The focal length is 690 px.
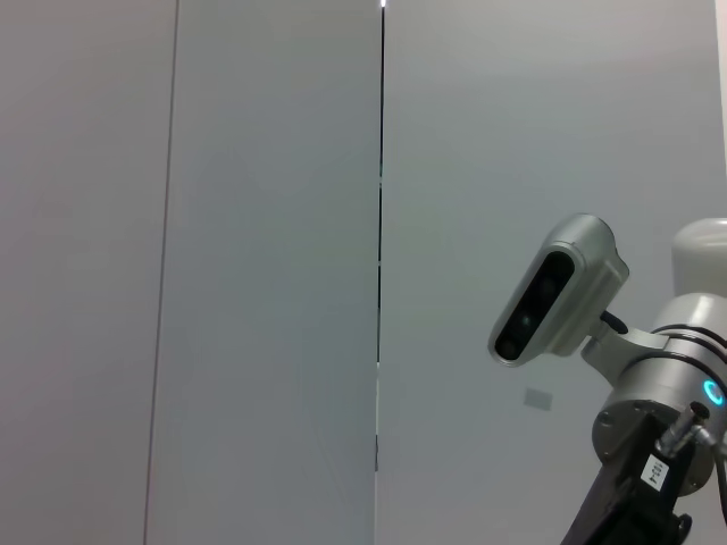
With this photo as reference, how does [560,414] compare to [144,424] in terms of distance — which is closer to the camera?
[144,424]

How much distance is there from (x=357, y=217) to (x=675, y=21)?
1.379 feet

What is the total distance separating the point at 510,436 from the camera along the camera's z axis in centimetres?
79.3

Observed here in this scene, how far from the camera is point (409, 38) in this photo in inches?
35.98

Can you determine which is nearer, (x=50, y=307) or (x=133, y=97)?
(x=50, y=307)

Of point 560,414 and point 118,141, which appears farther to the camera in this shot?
point 560,414

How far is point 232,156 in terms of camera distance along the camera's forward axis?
2.017 ft

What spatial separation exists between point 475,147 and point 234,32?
0.349m

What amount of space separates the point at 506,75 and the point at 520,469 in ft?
1.543

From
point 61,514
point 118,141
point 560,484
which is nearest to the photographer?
point 61,514

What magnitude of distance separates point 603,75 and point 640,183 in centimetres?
13.6

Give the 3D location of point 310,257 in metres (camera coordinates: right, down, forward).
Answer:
(-0.048, -0.019, 0.731)

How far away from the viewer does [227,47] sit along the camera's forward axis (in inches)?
24.33

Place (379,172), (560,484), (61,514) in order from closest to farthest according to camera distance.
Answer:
(61,514) < (560,484) < (379,172)

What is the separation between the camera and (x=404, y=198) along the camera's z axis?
886 mm

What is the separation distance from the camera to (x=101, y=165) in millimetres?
479

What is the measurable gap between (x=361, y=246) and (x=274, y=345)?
0.230 metres

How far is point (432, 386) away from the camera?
2.750ft

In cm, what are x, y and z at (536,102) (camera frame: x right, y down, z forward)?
(21.7, -20.7, 83.4)

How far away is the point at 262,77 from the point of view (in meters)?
0.667

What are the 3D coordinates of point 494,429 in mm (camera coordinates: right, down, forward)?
(160, 178, 801)

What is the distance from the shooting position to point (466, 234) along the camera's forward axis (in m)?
0.847

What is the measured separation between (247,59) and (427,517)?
0.547 metres
